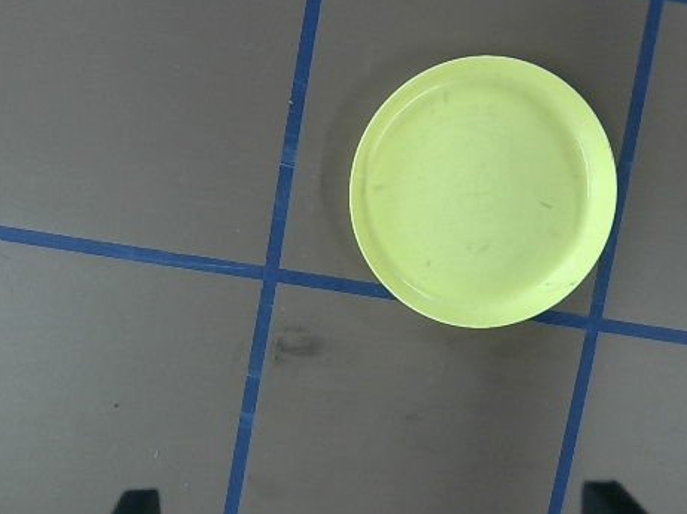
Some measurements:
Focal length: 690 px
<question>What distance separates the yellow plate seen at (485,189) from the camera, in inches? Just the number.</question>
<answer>19.0</answer>
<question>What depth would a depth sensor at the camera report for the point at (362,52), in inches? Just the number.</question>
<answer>18.4</answer>
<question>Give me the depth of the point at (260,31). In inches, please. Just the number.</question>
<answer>18.1</answer>
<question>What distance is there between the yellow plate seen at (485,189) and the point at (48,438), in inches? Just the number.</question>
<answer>13.9</answer>
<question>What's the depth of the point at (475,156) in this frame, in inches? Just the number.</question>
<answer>18.9</answer>
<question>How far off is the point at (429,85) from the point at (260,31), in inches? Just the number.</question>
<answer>4.7</answer>
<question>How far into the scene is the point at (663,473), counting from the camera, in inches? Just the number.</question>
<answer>20.7</answer>
